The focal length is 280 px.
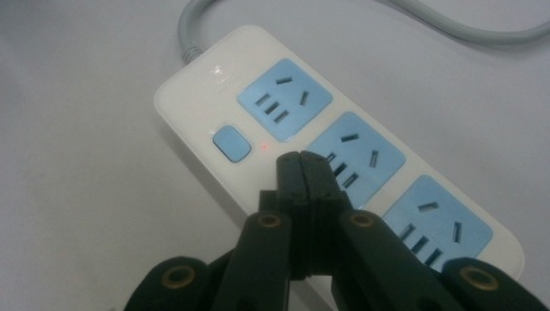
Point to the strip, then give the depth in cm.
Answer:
(226, 83), 13.8 cm

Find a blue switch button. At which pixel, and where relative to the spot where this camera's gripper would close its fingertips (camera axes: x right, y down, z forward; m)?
(232,143), offset (-0.028, -0.012, 0.015)

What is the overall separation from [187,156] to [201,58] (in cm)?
5.3

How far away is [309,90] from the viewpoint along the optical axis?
133 millimetres

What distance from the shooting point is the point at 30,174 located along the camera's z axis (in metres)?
0.160

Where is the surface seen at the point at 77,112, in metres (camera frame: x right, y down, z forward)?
(-0.121, -0.027, 0.172)

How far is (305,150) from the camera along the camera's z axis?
122 millimetres

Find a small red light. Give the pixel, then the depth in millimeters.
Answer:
(266,145), 125 millimeters

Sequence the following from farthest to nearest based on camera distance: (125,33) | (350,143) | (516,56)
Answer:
1. (125,33)
2. (516,56)
3. (350,143)

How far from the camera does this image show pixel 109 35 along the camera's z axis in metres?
0.191

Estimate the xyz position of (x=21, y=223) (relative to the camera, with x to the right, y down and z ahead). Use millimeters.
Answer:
(-136, 37, 150)

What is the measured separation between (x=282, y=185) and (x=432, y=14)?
0.169 m

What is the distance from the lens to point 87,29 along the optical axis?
0.194m

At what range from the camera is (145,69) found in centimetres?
18.0

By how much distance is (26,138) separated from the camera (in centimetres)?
16.8

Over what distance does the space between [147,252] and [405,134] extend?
15.0cm

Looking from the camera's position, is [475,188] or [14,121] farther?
[14,121]

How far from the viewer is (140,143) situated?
163 millimetres

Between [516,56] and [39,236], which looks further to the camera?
[516,56]

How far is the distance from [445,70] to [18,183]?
256 mm
